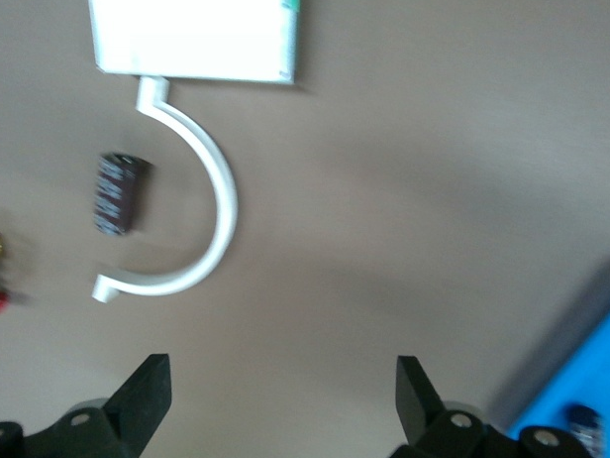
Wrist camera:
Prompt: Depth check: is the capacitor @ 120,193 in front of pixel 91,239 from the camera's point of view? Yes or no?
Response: Yes

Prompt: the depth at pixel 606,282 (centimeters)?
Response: The depth is 33.2 centimeters.

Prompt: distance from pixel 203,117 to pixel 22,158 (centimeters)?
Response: Roughly 16.1 centimeters.

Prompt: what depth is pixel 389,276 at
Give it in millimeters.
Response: 341 millimeters, roughly.

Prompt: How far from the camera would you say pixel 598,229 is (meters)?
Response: 0.316 meters from the camera.

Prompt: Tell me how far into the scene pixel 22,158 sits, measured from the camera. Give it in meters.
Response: I'd say 0.321 meters.

